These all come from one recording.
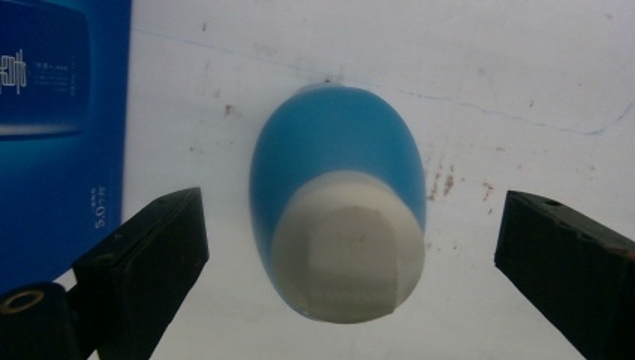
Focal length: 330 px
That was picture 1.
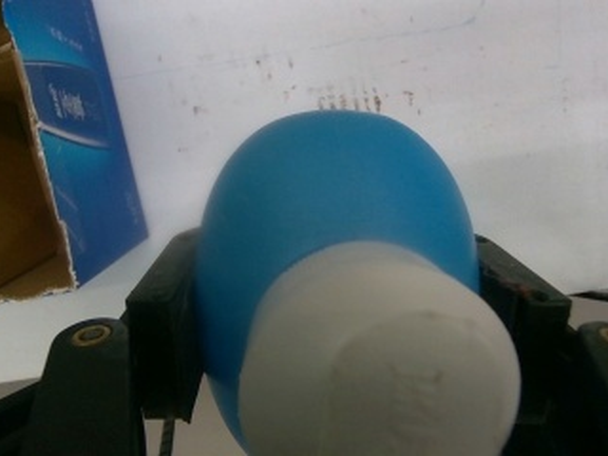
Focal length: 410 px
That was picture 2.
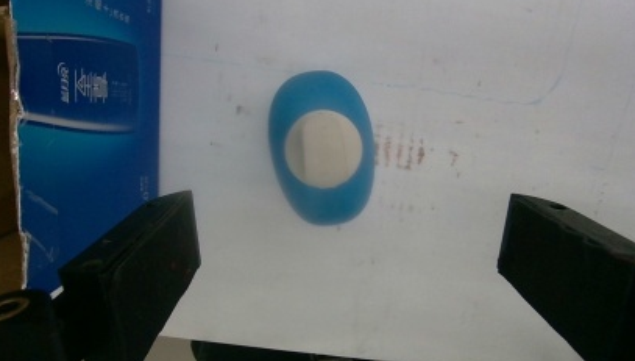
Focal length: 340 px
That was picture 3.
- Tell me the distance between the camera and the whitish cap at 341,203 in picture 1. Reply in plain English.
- Along the camera's viewing axis, the whitish cap at 341,203 in picture 1 is 63 mm out.
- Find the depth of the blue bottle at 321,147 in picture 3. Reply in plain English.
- Looking through the camera, the blue bottle at 321,147 in picture 3 is about 140 mm away.
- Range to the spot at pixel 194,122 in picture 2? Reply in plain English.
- Seen from the camera, the spot at pixel 194,122 in picture 2 lies at a depth of 413 mm.
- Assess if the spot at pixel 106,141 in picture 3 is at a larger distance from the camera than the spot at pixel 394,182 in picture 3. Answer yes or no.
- no
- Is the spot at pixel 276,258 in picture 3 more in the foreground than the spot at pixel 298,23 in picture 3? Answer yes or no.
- no
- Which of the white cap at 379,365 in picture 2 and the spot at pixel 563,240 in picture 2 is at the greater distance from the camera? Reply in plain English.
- Depth comparison of the white cap at 379,365 in picture 2 and the spot at pixel 563,240 in picture 2: the farther is the spot at pixel 563,240 in picture 2.
